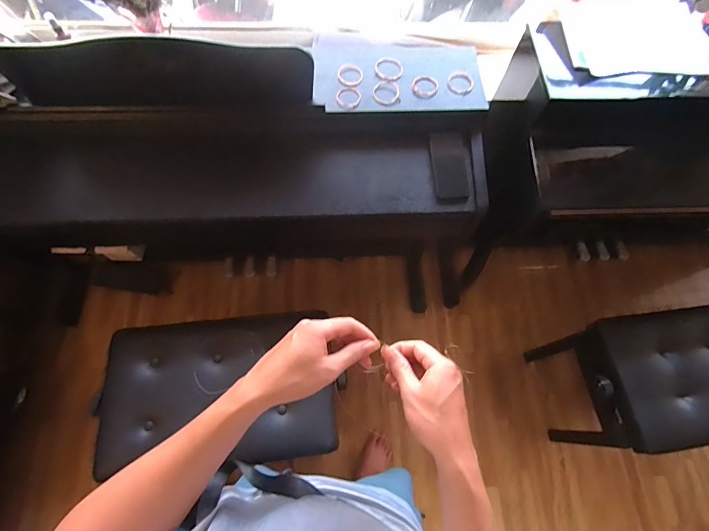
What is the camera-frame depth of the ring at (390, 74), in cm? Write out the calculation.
Opposite edges: (374, 69), (403, 69)
Actual size across the line of sight ≈ 6.7 cm
Apparent size = 403 − 374 = 29 px
Focal length ≈ 380 px
Depth = focal length × actual size / apparent size = 380 × 6.7 / 29 = 87.8 cm
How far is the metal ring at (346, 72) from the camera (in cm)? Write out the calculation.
Opposite edges: (336, 75), (363, 75)
Actual size across the line of sight ≈ 6.2 cm
Apparent size = 363 − 336 = 27 px
Depth = focal length × actual size / apparent size = 380 × 6.2 / 27 = 87.3 cm
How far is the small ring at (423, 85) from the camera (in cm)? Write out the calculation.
Opposite edges: (411, 86), (438, 86)
Actual size across the line of sight ≈ 6.3 cm
Apparent size = 438 − 411 = 27 px
Depth = focal length × actual size / apparent size = 380 × 6.3 / 27 = 88.7 cm
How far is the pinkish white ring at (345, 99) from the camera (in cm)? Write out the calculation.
Opposite edges: (335, 98), (361, 98)
Actual size across the line of sight ≈ 5.9 cm
Apparent size = 361 − 335 = 26 px
Depth = focal length × actual size / apparent size = 380 × 5.9 / 26 = 86.2 cm
